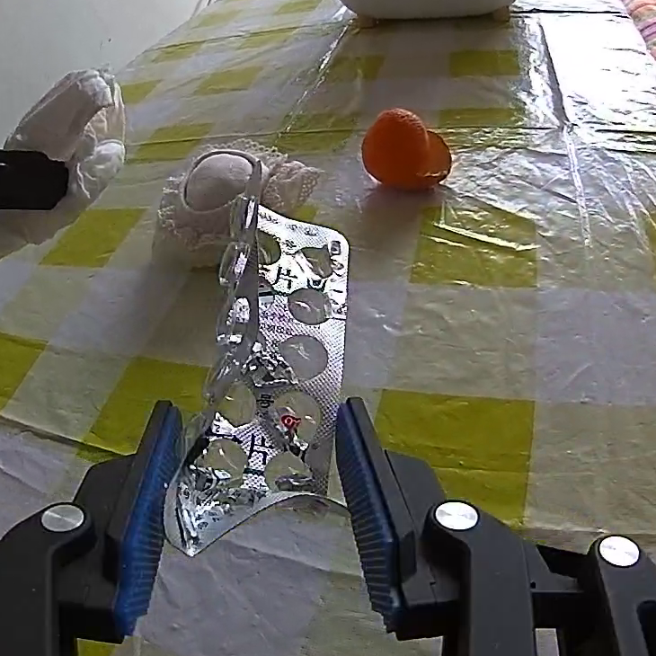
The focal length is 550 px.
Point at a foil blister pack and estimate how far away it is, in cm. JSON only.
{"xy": [261, 435], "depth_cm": 11.8}
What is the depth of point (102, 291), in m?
0.291
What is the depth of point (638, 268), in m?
0.200
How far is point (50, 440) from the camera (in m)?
0.220
